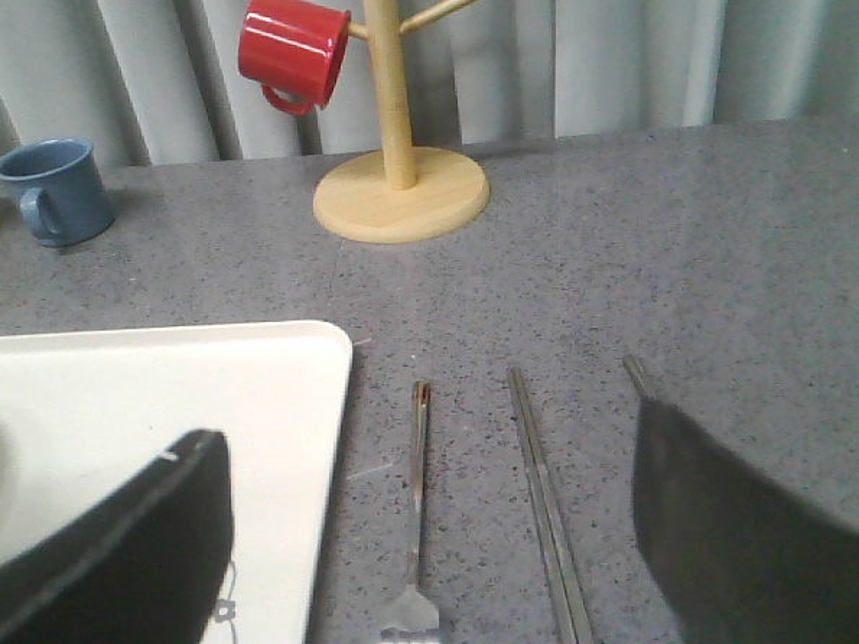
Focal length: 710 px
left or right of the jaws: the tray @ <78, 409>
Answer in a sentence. From the hand's current position, the tray @ <78, 409> is to the left.
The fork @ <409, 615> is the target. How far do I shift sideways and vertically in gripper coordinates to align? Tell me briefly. You'd move 1.0 centimeters left and 17.0 centimeters down.
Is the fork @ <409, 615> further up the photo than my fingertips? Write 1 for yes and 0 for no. 0.
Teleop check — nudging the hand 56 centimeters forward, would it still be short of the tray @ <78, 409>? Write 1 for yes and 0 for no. 0
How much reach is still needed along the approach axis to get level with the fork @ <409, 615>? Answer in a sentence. The forward distance from the fingertips along the gripper's axis to the fork @ <409, 615> is 13.8 centimeters.
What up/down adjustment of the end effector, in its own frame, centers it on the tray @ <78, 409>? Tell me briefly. Shift 14.9 centimeters down.
